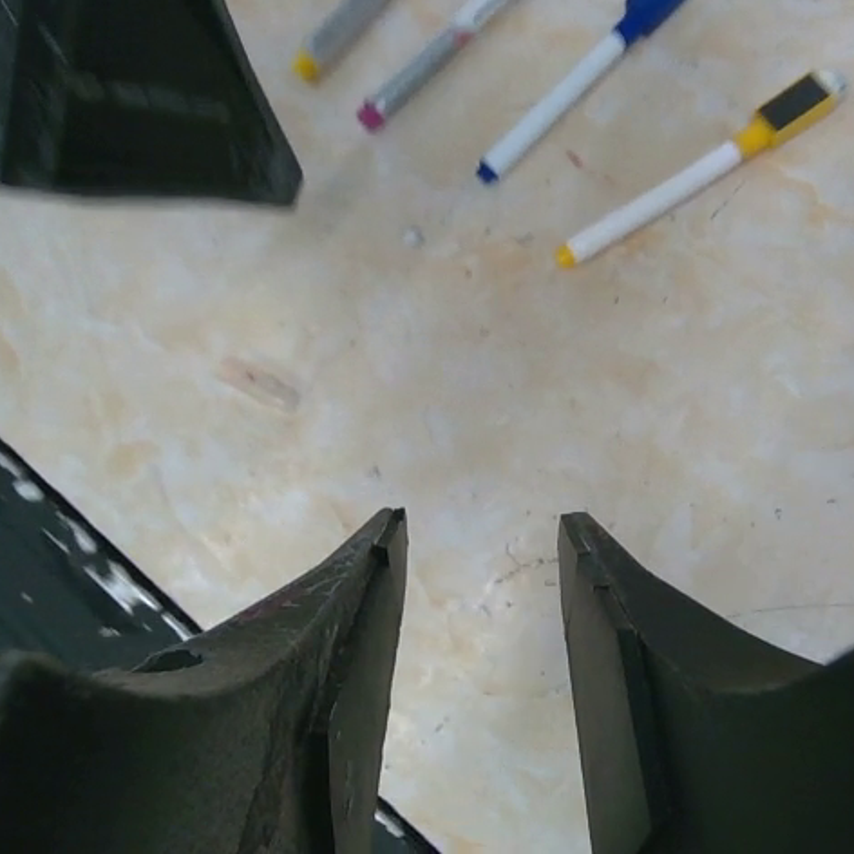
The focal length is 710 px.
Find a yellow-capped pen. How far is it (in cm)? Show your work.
Pixel: (793, 111)
Edge pixels: (560, 265), (842, 78)
Span in the image = √((842 − 560)² + (265 − 78)²) = 338 px
Physical span ≈ 11.4 cm
Depth = focal length × physical span ÷ span in the image = 710 × 11.4 ÷ 338 = 23.9 cm
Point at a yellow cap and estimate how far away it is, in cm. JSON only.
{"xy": [303, 66], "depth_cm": 28.2}
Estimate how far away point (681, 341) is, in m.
0.244
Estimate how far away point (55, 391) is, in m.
0.290
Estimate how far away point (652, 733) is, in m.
0.065
